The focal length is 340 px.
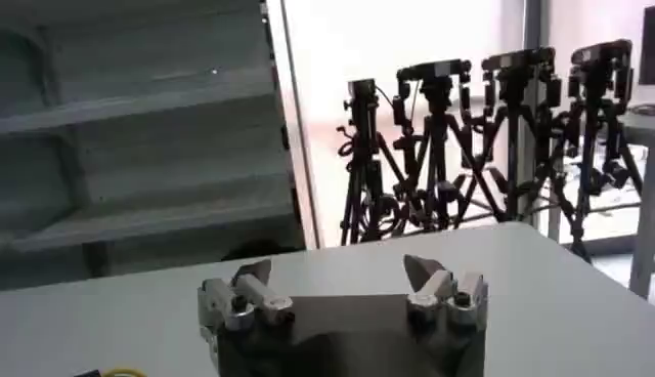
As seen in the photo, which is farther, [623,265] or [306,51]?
[623,265]

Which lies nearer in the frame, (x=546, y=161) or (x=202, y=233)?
(x=546, y=161)

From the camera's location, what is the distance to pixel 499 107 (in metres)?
1.321

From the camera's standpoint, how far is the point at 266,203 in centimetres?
107.5

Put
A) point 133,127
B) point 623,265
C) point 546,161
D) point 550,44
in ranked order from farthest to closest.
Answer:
1. point 623,265
2. point 550,44
3. point 133,127
4. point 546,161

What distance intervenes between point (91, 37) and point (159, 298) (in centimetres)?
126.6

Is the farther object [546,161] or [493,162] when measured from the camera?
[493,162]

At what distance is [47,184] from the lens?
123.4cm

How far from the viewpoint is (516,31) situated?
152.7cm

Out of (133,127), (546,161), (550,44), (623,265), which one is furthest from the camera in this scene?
(623,265)

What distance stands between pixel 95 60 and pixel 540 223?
214.4cm

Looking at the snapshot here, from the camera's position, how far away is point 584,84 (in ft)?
3.765

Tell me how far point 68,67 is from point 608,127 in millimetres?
1937

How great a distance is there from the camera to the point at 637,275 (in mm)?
1114

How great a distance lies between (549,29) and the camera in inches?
58.60

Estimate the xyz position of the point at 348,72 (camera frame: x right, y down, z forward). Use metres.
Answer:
(0.073, -0.527, 1.457)

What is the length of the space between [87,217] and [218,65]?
0.742 meters

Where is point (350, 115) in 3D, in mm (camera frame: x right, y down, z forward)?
(80, -339, 1445)

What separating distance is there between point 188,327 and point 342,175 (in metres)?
1.145

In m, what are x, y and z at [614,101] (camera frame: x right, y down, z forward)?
(0.955, -0.314, 1.131)

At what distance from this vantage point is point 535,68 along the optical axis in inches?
44.33

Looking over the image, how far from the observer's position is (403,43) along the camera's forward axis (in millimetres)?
1483

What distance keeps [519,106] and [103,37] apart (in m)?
1.547
